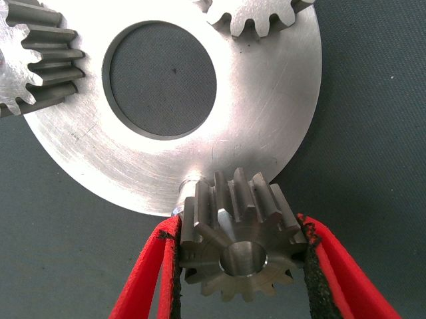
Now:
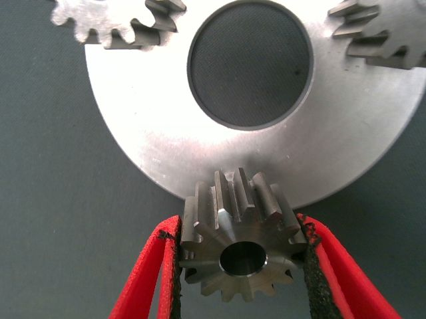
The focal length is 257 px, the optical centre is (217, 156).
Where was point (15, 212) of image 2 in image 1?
out of view
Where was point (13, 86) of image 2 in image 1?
out of view
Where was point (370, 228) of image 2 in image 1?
hidden
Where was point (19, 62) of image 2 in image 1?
out of view
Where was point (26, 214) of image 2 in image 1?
out of view
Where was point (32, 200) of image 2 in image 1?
out of view
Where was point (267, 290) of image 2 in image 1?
on the gripper
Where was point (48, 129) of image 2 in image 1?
out of view
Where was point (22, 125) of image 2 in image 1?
out of view
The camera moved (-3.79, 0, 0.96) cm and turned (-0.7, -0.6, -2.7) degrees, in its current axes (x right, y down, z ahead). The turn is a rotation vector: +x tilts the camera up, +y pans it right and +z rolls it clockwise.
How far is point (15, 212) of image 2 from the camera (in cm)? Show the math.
Same point in image 1: out of view, so can't triangulate
Estimated depth ~ 15.7 cm
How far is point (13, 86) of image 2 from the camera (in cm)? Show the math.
Same point in image 1: out of view, so can't triangulate
Estimated depth ~ 12.7 cm
